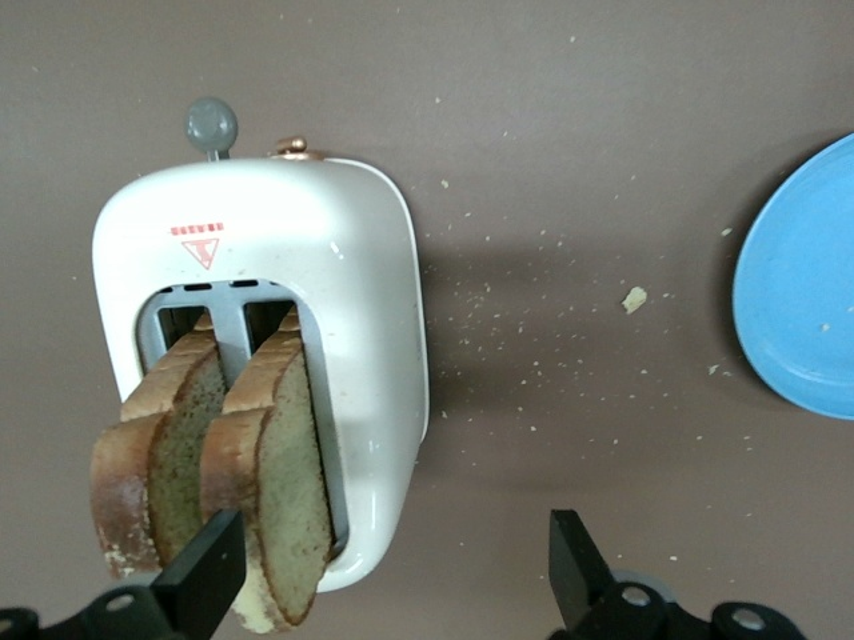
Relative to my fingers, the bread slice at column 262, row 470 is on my left.
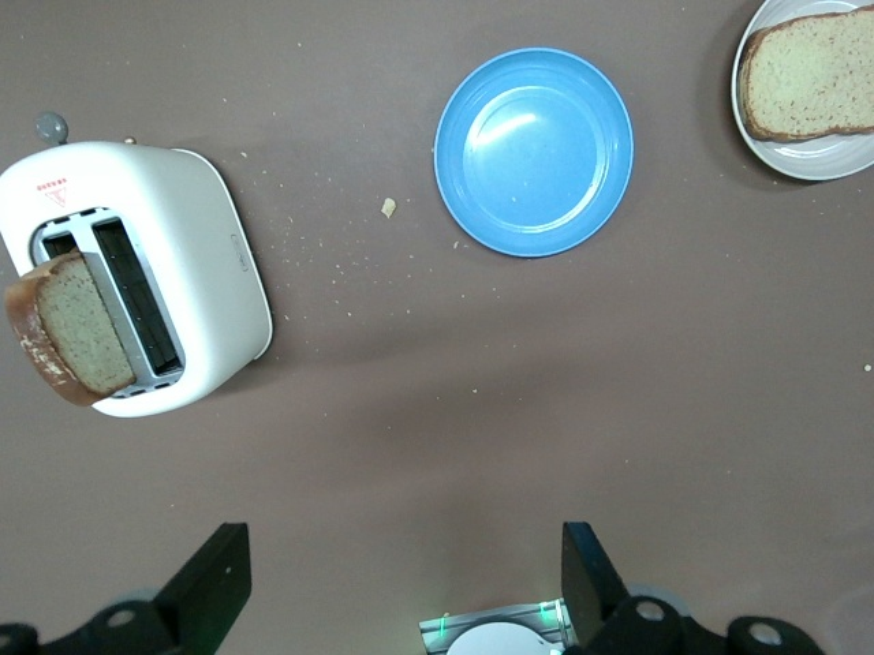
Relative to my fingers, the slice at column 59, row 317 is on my left.
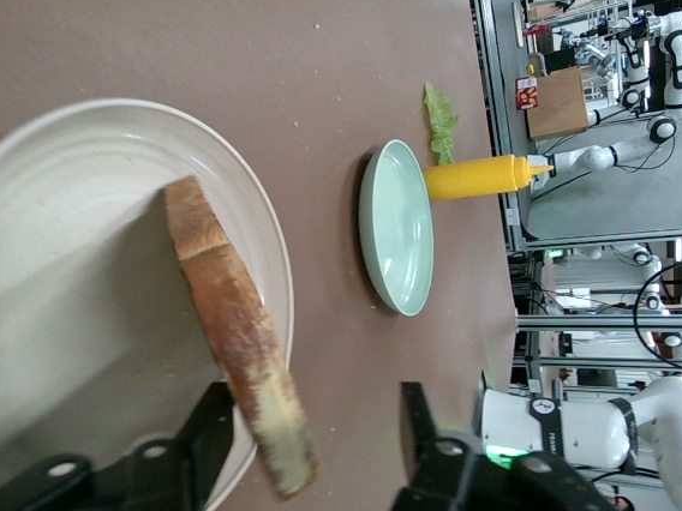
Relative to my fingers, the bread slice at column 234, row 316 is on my left.
